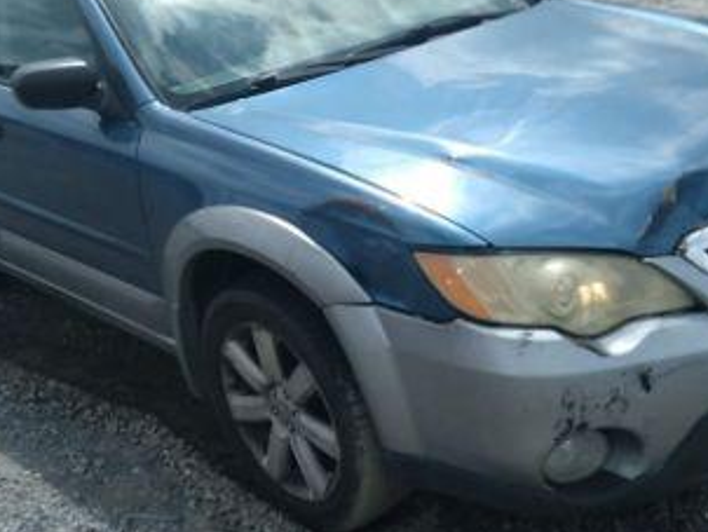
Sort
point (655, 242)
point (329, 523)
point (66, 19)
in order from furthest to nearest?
point (66, 19)
point (329, 523)
point (655, 242)

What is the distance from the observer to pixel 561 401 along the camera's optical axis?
9.42 feet

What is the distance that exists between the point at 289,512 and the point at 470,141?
120cm

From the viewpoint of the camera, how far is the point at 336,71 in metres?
3.86

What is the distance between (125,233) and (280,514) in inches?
39.6

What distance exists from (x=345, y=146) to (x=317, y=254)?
0.34 m

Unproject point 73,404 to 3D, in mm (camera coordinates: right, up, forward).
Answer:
(-1046, -516, 4684)

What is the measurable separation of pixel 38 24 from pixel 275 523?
6.30ft

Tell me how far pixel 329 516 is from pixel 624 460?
90 cm

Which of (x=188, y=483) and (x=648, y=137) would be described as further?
(x=188, y=483)

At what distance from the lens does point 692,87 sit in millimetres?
3538

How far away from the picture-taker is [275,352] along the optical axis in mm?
3459

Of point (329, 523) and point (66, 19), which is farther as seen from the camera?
point (66, 19)

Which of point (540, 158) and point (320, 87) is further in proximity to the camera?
point (320, 87)

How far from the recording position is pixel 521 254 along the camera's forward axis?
2.93 m

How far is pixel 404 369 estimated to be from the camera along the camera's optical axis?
305 cm

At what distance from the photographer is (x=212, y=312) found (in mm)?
3590

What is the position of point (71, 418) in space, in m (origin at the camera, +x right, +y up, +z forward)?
(-1.03, -0.56, 4.58)

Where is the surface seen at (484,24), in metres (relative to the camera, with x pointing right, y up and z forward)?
(0.43, 0.81, 4.26)

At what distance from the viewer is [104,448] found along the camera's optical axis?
14.2 feet

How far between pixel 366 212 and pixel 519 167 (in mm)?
395

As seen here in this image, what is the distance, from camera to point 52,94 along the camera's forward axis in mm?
3771

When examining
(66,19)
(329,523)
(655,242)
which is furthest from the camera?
(66,19)
